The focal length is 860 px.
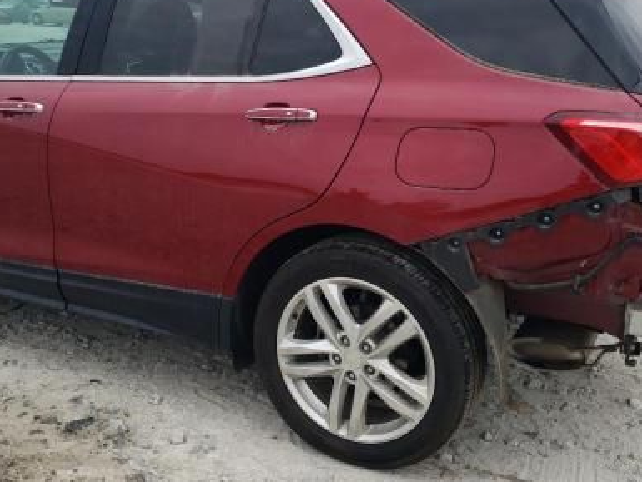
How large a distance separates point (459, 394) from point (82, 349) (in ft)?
6.04

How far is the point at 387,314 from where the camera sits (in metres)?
2.80

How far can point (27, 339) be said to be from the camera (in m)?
3.90

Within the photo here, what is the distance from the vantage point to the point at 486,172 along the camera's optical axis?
257 centimetres

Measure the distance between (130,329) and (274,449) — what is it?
4.08 ft

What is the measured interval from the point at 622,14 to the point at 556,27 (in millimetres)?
240

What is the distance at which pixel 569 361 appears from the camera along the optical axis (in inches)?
114

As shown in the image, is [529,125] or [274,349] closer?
[529,125]

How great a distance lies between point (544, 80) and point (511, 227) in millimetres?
449

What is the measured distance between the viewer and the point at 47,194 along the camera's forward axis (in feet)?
10.8

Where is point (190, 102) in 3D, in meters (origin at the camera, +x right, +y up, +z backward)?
(-0.46, 0.49, -2.98)

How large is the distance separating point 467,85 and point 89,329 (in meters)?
2.27

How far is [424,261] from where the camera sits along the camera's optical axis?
2.75 meters

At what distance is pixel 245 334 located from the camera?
318 centimetres

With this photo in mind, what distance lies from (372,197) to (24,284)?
1.63m

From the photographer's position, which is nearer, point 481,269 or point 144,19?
point 481,269

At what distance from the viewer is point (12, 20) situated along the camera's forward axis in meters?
3.58

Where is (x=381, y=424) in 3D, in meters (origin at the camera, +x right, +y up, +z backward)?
(0.20, -0.62, -2.99)

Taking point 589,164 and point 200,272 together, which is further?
point 200,272

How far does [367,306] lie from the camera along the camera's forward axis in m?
2.92

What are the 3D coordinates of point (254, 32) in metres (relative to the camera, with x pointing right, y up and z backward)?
(-0.23, 0.73, -2.96)
